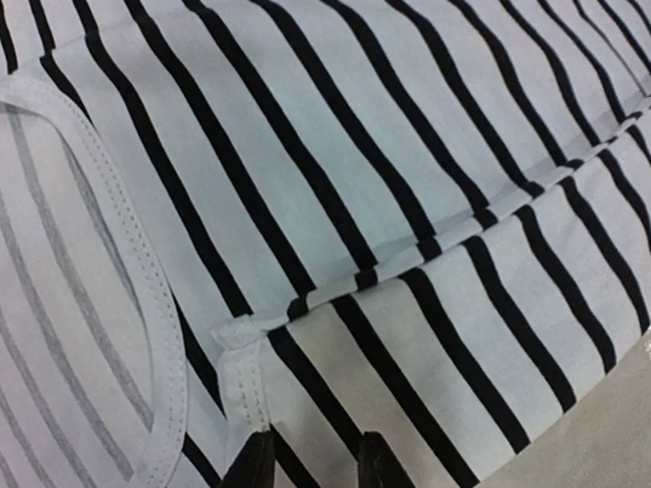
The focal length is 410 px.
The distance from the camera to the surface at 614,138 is 10.9 centimeters.
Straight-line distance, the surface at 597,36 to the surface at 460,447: 15.4 centimeters.
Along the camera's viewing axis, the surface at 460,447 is 10.0 centimeters out.
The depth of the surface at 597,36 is 12.3 centimeters.
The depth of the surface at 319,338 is 10.5 centimeters.
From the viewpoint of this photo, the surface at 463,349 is 10.4 centimeters away.
